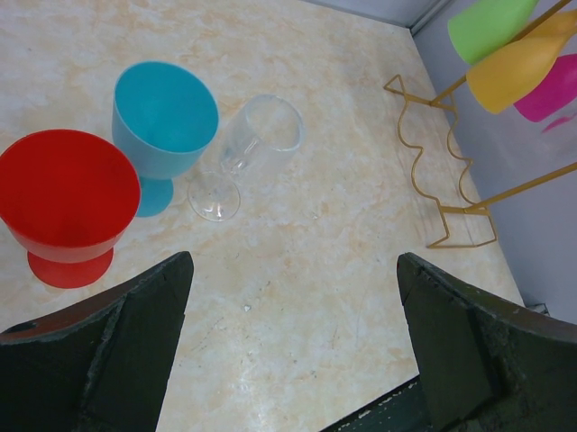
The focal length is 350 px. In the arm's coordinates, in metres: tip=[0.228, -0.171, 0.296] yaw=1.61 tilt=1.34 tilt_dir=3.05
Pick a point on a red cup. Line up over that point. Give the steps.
Red cup: at (70, 188)
Where the gripper would land: (172, 332)
Error right in the image ≈ -0.111 m
Error up in the image ≈ 0.087 m
Image right, in the arm's axes = (cos(yaw), sin(yaw)) = (cos(1.61), sin(1.61)) = (-0.039, 0.999)
Image up, in the arm's axes = (-sin(yaw), cos(yaw)) = (-0.999, -0.039)
Move = error right * image right + error up * image up = -0.111 * (-0.039, 0.999) + 0.087 * (-0.999, -0.039) = (-0.083, -0.114) m
Target = tip + move = (0.228, -0.171) + (-0.083, -0.114) = (0.145, -0.285) m
Distance to move = sqrt((-0.083)^2 + (-0.114)^2) = 0.141 m
Lined up already (within 0.02 m)? 0.141 >= 0.02, so no
